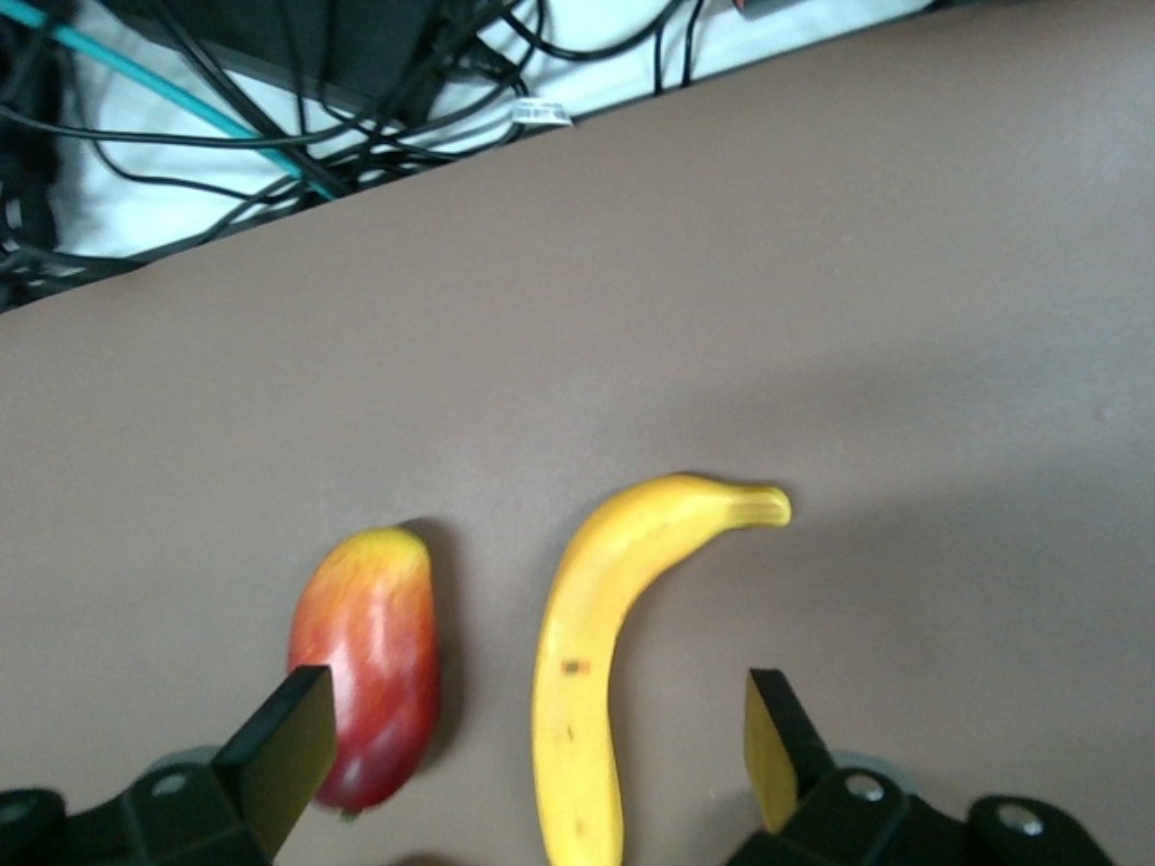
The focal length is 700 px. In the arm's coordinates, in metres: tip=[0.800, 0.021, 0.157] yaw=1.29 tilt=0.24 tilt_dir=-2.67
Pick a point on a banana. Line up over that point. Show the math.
Banana: pixel (587, 670)
Where the gripper would land: (606, 619)
Offset right in the image ≈ -0.008 m
Offset up in the image ≈ -0.020 m
Image right, in the arm's axes = (cos(yaw), sin(yaw)) = (cos(1.29), sin(1.29)) = (0.277, 0.961)
Image up, in the arm's axes = (-sin(yaw), cos(yaw)) = (-0.961, 0.277)
Move = offset right · image right + offset up · image up = -0.008 · (0.277, 0.961) + (-0.020) · (-0.961, 0.277) = (0.017, -0.013) m
Target = tip + move = (0.800, 0.021) + (0.017, -0.013) = (0.817, 0.008) m
Length of the move = √(0.017² + (-0.013)²) = 0.021 m
Lined up before moving (within 0.02 m)? 0.021 ≥ 0.02, so no
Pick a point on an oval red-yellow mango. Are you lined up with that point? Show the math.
Oval red-yellow mango: pixel (372, 659)
Where the gripper would land: (606, 619)
Offset right in the image ≈ -0.095 m
Offset up in the image ≈ -0.015 m
Image right, in the arm's axes = (cos(yaw), sin(yaw)) = (cos(1.29), sin(1.29)) = (0.277, 0.961)
Image up, in the arm's axes = (-sin(yaw), cos(yaw)) = (-0.961, 0.277)
Move = offset right · image right + offset up · image up = -0.095 · (0.277, 0.961) + (-0.015) · (-0.961, 0.277) = (-0.012, -0.095) m
Target = tip + move = (0.800, 0.021) + (-0.012, -0.095) = (0.788, -0.074) m
Length of the move = √((-0.012)² + (-0.095)²) = 0.096 m
Lined up (within 0.02 m)? 0.096 ≥ 0.02, so no
